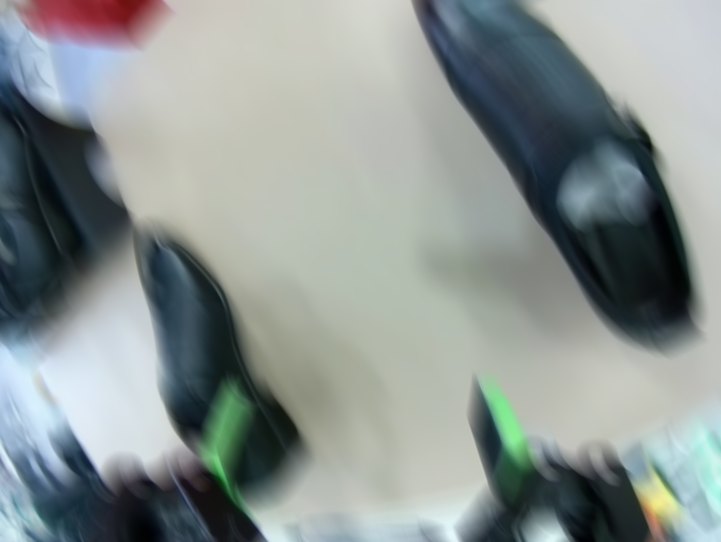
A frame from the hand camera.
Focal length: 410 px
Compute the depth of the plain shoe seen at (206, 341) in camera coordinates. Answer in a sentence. The distance from the camera to the plain shoe seen at (206, 341) comes out to 0.345 metres.
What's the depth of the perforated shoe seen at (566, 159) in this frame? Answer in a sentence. The perforated shoe seen at (566, 159) sits 0.177 metres from the camera.
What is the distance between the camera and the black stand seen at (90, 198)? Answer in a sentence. In camera coordinates, the black stand seen at (90, 198) has a depth of 0.382 metres.
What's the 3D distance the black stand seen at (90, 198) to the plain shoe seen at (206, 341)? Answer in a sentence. Measured point to point, the black stand seen at (90, 198) and the plain shoe seen at (206, 341) are 0.215 metres apart.
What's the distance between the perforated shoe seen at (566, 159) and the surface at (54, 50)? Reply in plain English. Straight-line distance, the perforated shoe seen at (566, 159) to the surface at (54, 50): 2.845 metres.
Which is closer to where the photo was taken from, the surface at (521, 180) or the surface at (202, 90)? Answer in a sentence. Looking at the surface at (521, 180) and the surface at (202, 90), what sits nearer the lens is the surface at (521, 180).
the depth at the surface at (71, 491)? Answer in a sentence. The distance between the lens and the surface at (71, 491) is 1.900 metres.
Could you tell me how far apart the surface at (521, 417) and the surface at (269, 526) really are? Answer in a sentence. A straight line from the surface at (521, 417) to the surface at (269, 526) would be 0.354 metres long.
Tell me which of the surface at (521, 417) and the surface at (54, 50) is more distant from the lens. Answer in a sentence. Given the surface at (521, 417) and the surface at (54, 50), the farther one from the lens is the surface at (54, 50).
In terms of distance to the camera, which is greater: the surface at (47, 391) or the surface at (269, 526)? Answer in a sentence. Of the surface at (47, 391) and the surface at (269, 526), the camera is farther from the surface at (47, 391).
